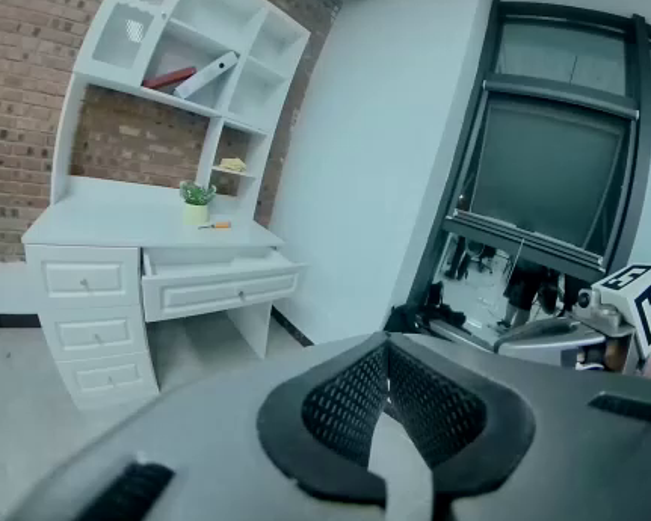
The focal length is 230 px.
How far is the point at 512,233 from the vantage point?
0.876 metres

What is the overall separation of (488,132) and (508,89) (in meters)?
0.268

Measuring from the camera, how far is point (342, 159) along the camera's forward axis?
124.1 cm

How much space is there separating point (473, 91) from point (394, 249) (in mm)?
977

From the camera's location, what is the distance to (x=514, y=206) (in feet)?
2.943

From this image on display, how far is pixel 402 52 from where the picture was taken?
0.879m

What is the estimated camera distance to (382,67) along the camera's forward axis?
0.980 meters

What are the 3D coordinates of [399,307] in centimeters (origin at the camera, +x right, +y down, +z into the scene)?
(36.2, 24.5, 111.2)

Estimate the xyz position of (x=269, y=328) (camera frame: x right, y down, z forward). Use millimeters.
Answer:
(-410, 492, 1696)

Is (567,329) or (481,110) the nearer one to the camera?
(567,329)

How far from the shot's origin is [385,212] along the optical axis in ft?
3.474

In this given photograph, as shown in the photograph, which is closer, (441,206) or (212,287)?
(212,287)

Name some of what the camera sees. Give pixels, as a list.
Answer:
- dark window [550, 178]

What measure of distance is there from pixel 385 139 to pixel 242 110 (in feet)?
2.941

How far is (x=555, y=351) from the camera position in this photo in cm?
13.3

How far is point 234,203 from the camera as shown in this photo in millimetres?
1457

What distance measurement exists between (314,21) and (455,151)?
4.857ft

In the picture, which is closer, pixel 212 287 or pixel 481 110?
pixel 212 287
